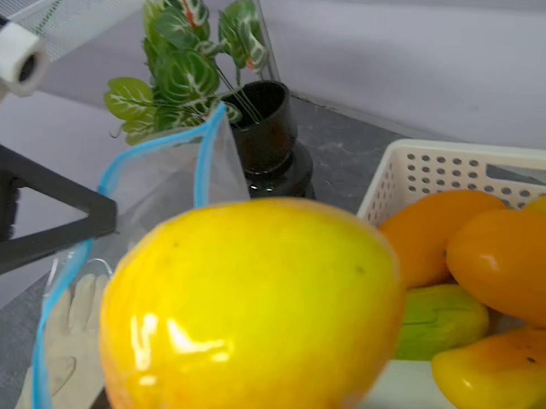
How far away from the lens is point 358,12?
1.818 ft

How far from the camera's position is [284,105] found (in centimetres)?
39.5

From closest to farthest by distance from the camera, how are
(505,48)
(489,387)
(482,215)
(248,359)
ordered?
(248,359)
(489,387)
(482,215)
(505,48)

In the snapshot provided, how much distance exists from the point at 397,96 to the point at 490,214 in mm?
302

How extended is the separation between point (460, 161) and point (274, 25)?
432 mm

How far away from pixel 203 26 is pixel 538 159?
1.071 feet

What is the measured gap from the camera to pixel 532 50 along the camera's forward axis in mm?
445

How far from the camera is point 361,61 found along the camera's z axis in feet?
1.98

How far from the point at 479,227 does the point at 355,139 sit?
292mm

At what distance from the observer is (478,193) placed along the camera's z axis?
15.68 inches

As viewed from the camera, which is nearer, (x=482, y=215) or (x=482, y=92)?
(x=482, y=215)

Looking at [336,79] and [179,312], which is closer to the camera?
[179,312]

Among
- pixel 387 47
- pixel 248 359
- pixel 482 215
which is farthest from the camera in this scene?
pixel 387 47

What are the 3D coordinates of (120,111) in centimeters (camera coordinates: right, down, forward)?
(-13.1, -7.5, 30.3)

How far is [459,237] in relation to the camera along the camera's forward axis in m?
0.35

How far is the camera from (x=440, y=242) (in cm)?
38.5

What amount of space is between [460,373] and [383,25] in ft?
1.36

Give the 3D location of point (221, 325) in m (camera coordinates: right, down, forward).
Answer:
(-0.009, 0.018, 0.061)

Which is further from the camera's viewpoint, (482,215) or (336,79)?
(336,79)

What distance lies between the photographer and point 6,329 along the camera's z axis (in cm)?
52.9

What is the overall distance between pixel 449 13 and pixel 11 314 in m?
0.73

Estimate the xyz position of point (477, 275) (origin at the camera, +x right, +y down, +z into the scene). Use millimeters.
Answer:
(154, 50, 329)

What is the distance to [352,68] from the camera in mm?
626
